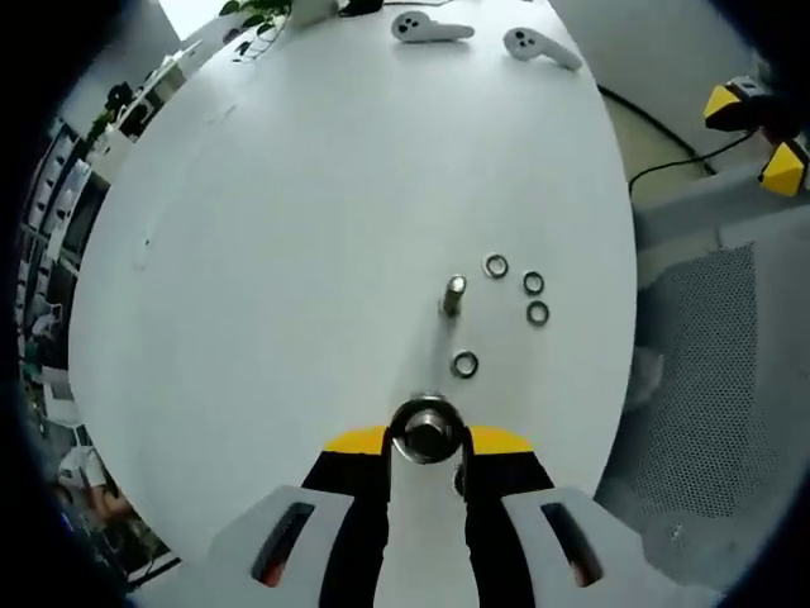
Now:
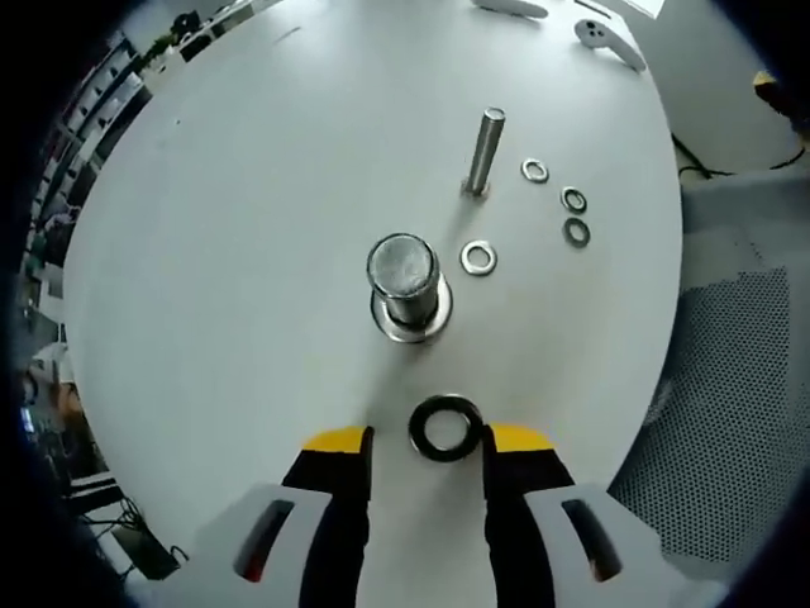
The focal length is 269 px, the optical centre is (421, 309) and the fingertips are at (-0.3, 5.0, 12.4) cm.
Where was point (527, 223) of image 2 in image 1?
[496, 319]
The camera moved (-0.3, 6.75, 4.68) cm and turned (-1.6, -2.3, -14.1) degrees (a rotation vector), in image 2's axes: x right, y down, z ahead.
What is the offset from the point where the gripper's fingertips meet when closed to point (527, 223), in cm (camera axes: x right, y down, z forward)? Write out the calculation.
Same point in image 1: (496, 319)
Lens distortion: too large to triangulate
Depth by eye ≈ 14.4 cm
Right of the camera ≈ 6.2 cm
Down from the camera ≈ -5.0 cm
Offset = (right, down, depth) − fingertips = (6.2, -5.0, 14.4) − (-0.3, 5.0, 12.4) = (6.5, -10.0, 2.0) cm
Between the fingers? no
